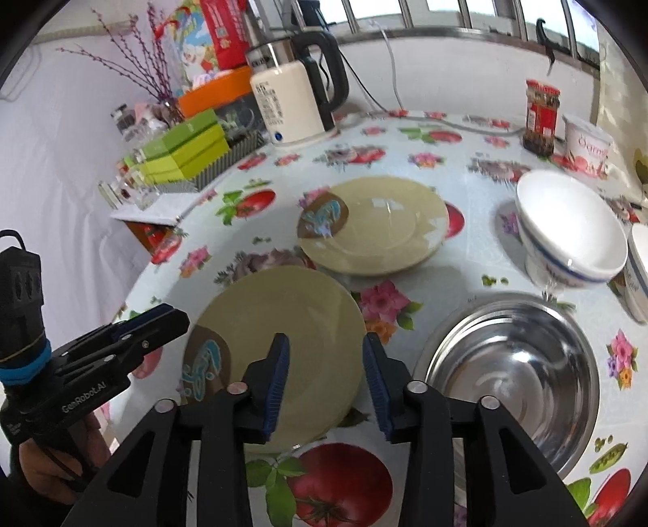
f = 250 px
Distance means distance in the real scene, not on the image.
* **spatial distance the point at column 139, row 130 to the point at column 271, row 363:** 0.881 meters
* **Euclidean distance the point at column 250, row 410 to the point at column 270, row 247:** 0.220 meters
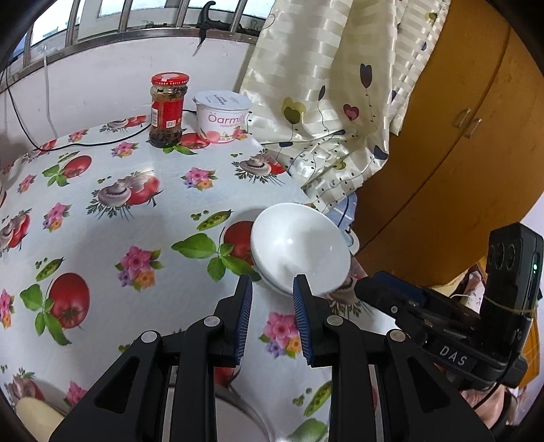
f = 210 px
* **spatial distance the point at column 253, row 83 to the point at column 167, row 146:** 0.279 meters
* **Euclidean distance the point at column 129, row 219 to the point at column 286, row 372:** 0.261 meters
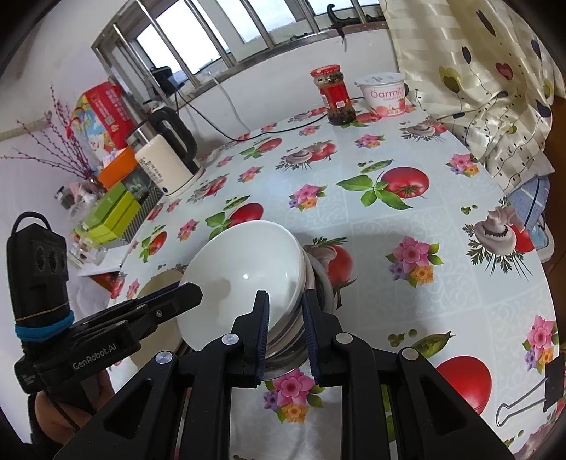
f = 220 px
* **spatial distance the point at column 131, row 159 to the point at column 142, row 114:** 0.241 meters
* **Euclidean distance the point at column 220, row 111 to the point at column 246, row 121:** 0.099 meters
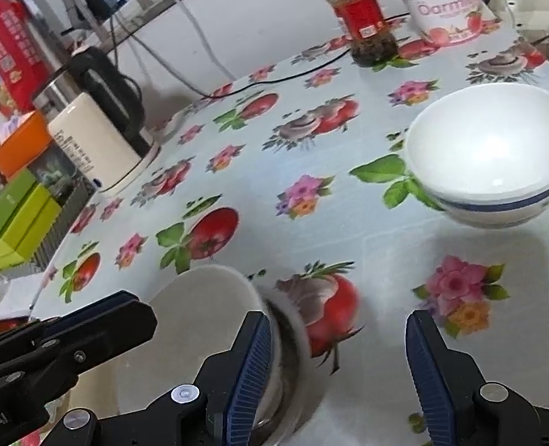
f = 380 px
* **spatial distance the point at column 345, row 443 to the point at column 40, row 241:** 0.703 meters
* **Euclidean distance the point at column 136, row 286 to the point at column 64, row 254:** 0.294 meters
